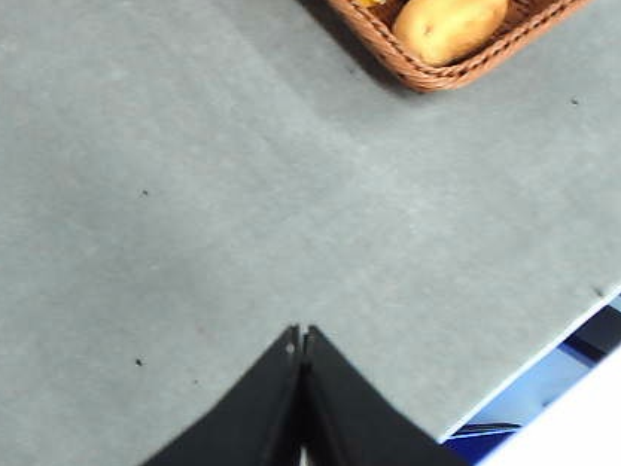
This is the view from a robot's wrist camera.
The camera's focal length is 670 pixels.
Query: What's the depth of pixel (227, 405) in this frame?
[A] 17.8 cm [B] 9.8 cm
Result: [B]
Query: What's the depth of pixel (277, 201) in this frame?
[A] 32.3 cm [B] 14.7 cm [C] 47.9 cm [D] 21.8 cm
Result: [C]
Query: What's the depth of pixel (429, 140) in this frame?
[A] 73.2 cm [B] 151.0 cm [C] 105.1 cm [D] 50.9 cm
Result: [D]
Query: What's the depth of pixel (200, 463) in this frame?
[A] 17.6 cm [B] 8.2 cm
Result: [B]
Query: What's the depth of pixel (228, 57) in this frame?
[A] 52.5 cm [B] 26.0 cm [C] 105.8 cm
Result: [A]
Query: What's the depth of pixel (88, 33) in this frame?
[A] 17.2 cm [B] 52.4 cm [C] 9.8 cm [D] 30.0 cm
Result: [B]
